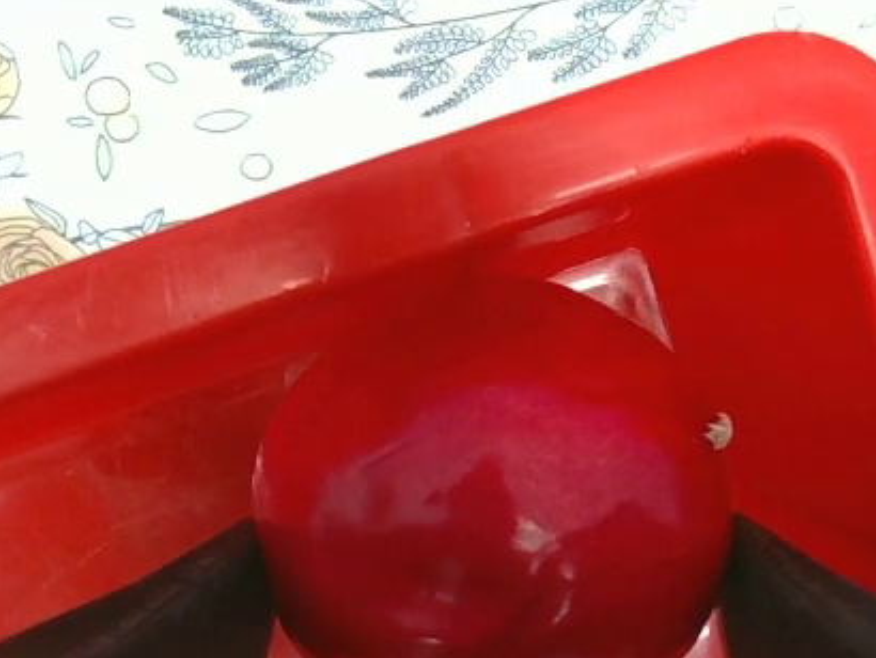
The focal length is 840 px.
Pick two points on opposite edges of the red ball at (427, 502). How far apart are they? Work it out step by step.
Real size ~ 6.8 cm
Edges: (255, 502), (729, 502)
Apparent size = 729 - 255 = 474 px
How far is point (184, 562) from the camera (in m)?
0.119
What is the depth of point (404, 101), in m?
0.173
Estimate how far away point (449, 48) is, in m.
0.172
